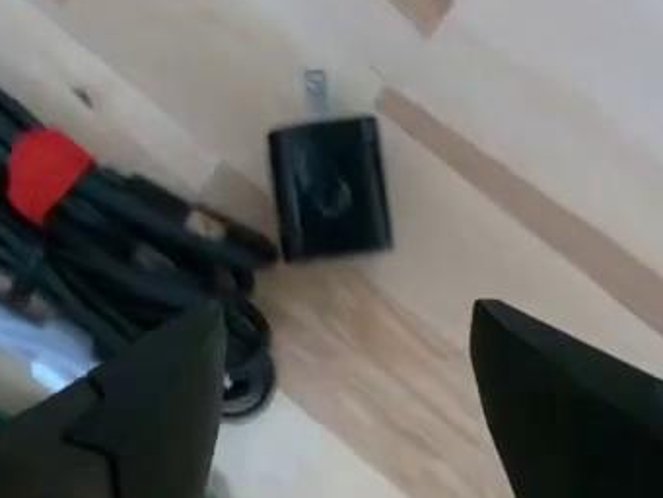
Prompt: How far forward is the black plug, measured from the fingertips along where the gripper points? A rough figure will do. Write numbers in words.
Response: Three inches

